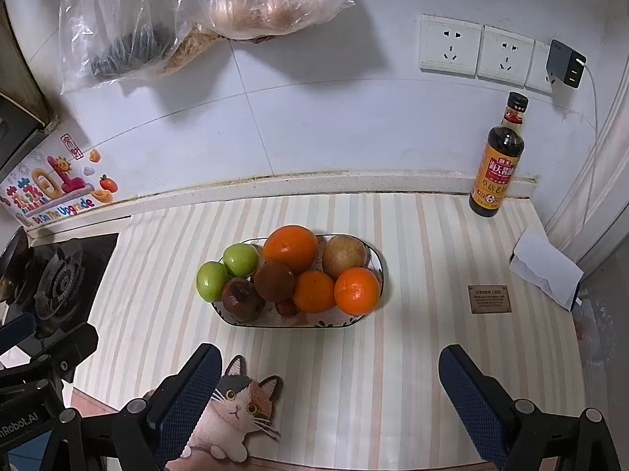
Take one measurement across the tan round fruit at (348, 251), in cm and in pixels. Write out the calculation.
Real size: about 6.6 cm
Opposite edges: (322, 264), (364, 244)
Size in pixels = sqrt((364 - 322)^2 + (264 - 244)^2) = 47 px
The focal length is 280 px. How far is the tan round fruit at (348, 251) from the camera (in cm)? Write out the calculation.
Distance from the camera = focal length * real size / size in pixels = 280 * 6.6 / 47 = 39.3 cm
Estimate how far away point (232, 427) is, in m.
0.346
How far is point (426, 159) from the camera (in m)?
0.471
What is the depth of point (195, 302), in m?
0.459
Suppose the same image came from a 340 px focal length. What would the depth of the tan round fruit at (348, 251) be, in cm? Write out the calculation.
Distance from the camera = focal length * real size / size in pixels = 340 * 6.6 / 47 = 47.7 cm
